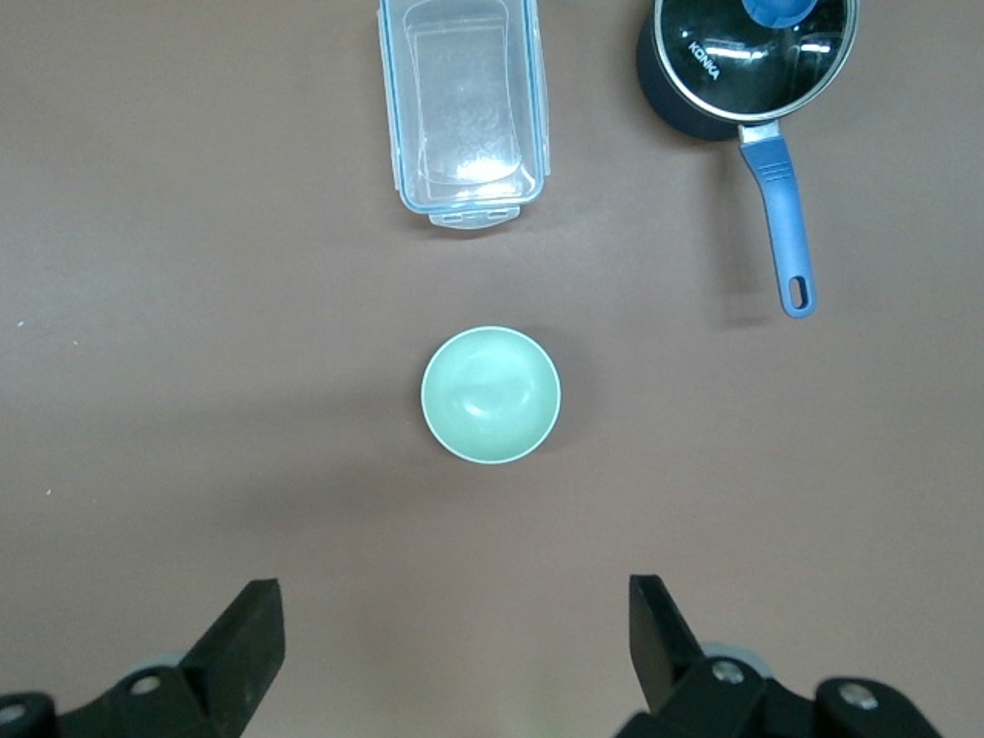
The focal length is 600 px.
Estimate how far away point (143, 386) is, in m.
0.622
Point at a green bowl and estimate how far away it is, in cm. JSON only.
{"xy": [489, 391], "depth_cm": 61.7}
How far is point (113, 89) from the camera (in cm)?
58.6
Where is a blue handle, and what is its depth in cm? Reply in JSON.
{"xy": [766, 157], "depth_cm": 51.2}
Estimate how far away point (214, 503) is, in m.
0.637
